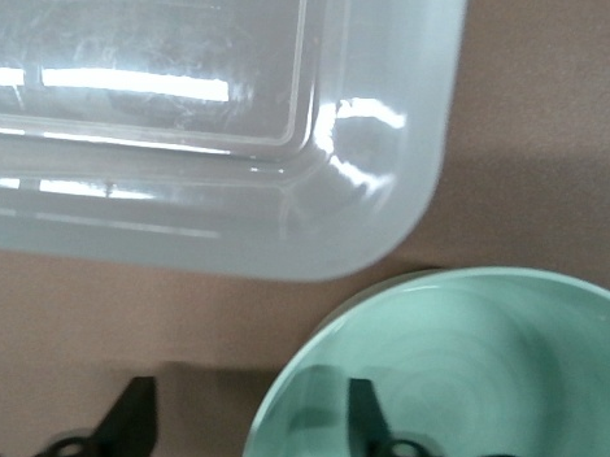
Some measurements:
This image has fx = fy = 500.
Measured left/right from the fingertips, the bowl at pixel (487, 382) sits 7.7 cm to the right.
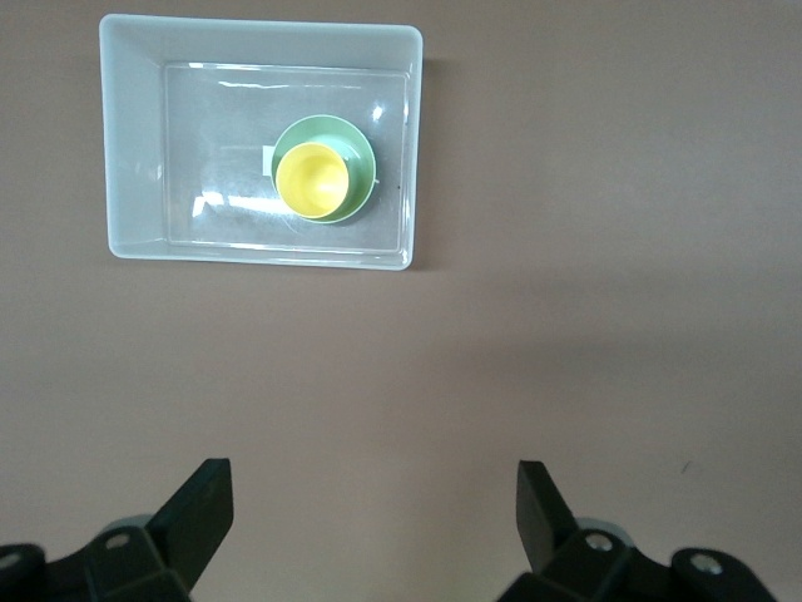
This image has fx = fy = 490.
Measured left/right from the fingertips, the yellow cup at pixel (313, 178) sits 9.0 cm to the left.
